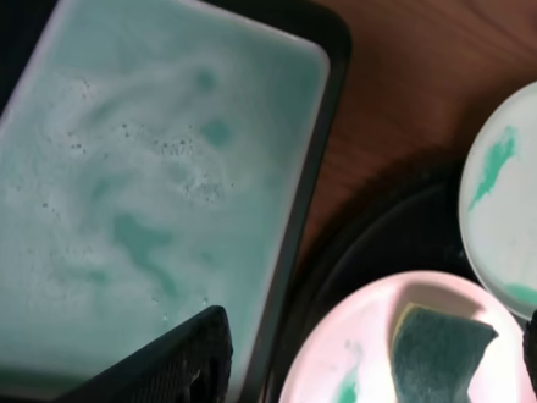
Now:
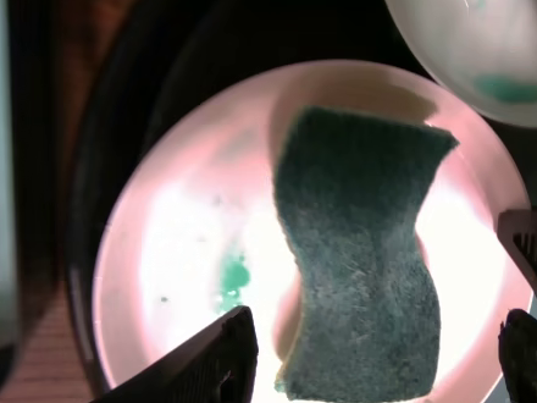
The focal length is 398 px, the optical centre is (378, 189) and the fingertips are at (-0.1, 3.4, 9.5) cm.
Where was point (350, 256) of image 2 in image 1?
out of view
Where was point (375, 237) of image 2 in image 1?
[451, 393]
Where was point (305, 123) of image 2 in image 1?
[416, 319]
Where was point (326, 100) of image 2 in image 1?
[424, 299]
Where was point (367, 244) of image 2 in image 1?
[446, 398]
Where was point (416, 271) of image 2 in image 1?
out of view
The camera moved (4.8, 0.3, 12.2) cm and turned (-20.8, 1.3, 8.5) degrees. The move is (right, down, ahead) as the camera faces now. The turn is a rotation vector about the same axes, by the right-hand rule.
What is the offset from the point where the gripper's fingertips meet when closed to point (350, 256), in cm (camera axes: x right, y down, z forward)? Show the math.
In image 1: out of view, so can't triangulate
Estimated depth ≈ 14.7 cm
Right of the camera = (x - centre x) · depth / focal length = (350 - 378) · 14.7 / 398 = -1.0 cm
Down from the camera = (y - centre y) · depth / focal length = (256 - 189) · 14.7 / 398 = 2.5 cm
From the fingertips = (right, down, depth) - fingertips = (-1.0, 2.5, 14.7) - (-0.1, 3.4, 9.5) = (-0.9, -0.9, 5.2) cm
Would the fingertips close on that exact spot? no
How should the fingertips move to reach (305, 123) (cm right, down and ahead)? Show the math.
In image 1: (416, 319)
Lens distortion: small
Corrected for the turn = (416, 319) rotated by (20.8, -1.3, -8.5) degrees = (413, 165)
Disparity in x = 413 - 305 = 108 px
Pixels from centre = 413 - 378 = 35 px
Depth = (focal length · move right - pixels from centre · move ahead) / disparity = (398 · 4.8 - 35 · 12.2) / 108 = (1910.4 - 427) / 108 = 1483.4 / 108 = 13.7 cm
Right of the camera = (x - centre x) · depth / focal length = (305 - 378) · 13.7 / 398 = -2.5 cm
Down from the camera = (y - centre y) · depth / focal length = (123 - 189) · 13.7 / 398 = -2.3 cm
From the fingertips = (right, down, depth) - fingertips = (-2.5, -2.3, 13.7) - (-0.1, 3.4, 9.5) = (-2.4, -5.7, 4.2) cm
Would the fingertips close on that exact spot? no
